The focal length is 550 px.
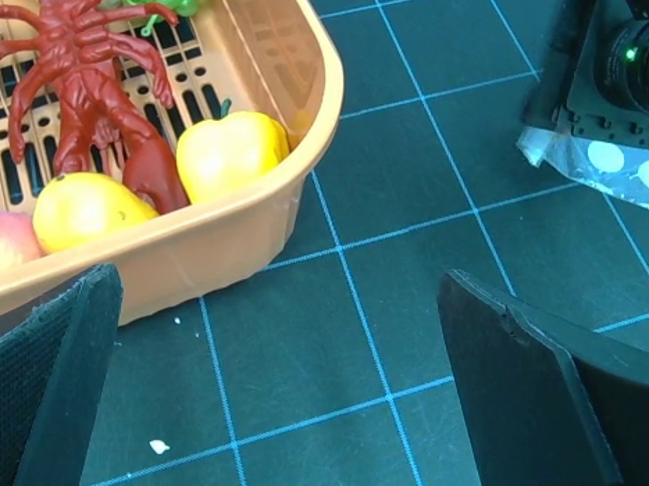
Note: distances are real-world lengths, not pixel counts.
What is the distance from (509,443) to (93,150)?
362 millimetres

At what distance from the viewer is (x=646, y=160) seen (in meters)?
0.444

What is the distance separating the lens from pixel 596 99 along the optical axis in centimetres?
33.5

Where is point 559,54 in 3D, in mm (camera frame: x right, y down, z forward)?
(147, -119, 345)

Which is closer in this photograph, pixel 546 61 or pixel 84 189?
pixel 84 189

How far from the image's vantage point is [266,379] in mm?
360

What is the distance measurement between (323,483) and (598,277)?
24.2cm

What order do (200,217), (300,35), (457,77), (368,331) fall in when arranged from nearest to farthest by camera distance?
(200,217) < (300,35) < (368,331) < (457,77)

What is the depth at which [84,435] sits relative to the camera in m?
0.123

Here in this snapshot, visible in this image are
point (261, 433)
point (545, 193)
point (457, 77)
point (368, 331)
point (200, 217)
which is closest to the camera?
point (200, 217)

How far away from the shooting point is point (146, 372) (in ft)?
1.167

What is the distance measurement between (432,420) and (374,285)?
96 mm

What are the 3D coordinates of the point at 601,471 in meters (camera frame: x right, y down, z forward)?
(0.038, 0.031, 0.078)

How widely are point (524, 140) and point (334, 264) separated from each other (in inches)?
6.43

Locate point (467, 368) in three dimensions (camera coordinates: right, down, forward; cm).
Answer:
(3.3, 2.9, 13.0)

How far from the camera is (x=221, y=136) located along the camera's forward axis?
1.038 feet

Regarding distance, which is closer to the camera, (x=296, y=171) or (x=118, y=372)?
(x=296, y=171)

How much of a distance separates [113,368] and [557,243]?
32.7 cm

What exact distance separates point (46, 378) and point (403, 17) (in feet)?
1.521

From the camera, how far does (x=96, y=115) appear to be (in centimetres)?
37.3

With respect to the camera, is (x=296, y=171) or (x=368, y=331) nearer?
(x=296, y=171)

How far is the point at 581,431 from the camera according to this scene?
0.083m

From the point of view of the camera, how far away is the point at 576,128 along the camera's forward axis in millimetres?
348
